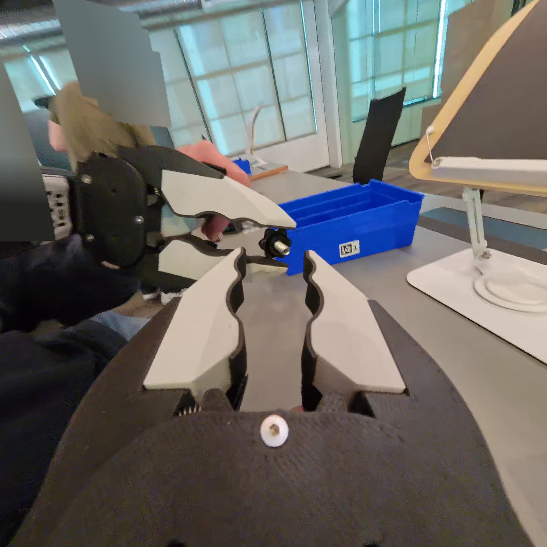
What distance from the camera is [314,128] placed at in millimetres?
4971

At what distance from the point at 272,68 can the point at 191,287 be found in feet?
18.822

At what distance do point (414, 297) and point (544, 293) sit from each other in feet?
0.459

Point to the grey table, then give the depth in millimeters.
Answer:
(444, 340), 277 millimeters

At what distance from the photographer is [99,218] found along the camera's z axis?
15.8 centimetres

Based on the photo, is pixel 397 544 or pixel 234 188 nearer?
pixel 397 544

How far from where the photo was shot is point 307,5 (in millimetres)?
4017

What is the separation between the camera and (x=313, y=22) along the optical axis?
4.131m

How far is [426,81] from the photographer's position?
4.871 metres

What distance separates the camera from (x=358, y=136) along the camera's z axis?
4924mm

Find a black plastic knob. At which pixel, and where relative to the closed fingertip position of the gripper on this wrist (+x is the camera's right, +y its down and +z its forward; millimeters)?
(270, 240), offset (-3, -8, 4)

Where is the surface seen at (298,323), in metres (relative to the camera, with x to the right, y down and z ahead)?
(0.039, 0.079, 0.359)

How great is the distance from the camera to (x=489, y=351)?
25.3 centimetres

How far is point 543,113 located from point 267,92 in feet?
17.866

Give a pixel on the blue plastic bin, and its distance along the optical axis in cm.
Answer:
[349,225], 42.7 cm

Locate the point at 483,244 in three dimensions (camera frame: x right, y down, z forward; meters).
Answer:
(0.324, -0.045, 0.354)

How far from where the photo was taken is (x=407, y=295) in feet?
1.165

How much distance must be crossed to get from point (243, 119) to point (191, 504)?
18.218 feet

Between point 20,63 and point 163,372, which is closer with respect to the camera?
point 163,372

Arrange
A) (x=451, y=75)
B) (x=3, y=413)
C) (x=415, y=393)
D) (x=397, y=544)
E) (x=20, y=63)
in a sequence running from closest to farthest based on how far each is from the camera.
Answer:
(x=397, y=544), (x=415, y=393), (x=3, y=413), (x=451, y=75), (x=20, y=63)
